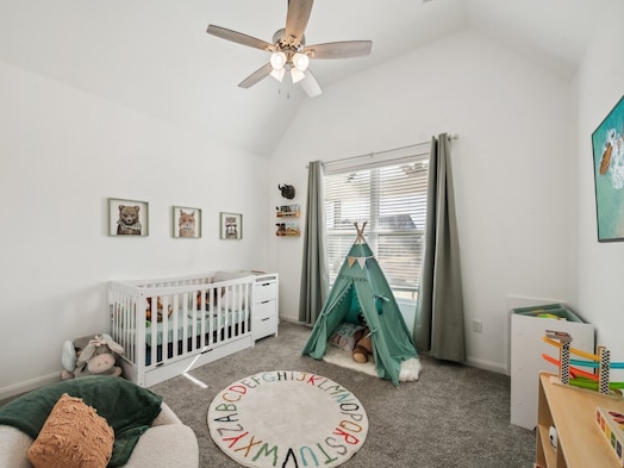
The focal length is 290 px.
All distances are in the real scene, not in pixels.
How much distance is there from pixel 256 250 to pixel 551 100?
3.54 metres

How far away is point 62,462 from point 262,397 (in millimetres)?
1408

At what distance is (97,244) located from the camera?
2467mm

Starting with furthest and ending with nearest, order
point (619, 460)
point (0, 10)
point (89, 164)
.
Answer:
point (89, 164) → point (0, 10) → point (619, 460)

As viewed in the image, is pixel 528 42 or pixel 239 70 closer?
pixel 528 42

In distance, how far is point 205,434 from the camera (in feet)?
5.60

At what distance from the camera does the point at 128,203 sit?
8.85 ft

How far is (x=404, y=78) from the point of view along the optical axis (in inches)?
131

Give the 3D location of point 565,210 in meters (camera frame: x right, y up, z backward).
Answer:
(2.07, 0.19, -2.57)

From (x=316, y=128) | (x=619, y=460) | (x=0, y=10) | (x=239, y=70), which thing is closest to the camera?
(x=619, y=460)

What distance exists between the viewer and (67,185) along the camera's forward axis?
2.29 m

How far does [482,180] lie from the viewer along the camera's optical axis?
2.91 m

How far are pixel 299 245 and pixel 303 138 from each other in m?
1.51

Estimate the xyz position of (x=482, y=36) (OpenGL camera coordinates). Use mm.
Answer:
(1580, 1854, -2899)

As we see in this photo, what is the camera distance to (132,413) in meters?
1.29

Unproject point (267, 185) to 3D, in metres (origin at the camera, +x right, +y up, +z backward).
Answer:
(-0.72, 0.75, -4.40)

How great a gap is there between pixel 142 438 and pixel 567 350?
2.03m

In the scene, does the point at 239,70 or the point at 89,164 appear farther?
the point at 239,70

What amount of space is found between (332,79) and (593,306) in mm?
3364

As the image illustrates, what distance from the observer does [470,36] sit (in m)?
2.96

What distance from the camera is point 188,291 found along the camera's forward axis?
8.26 ft

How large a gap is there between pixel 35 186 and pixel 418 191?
3.56 meters
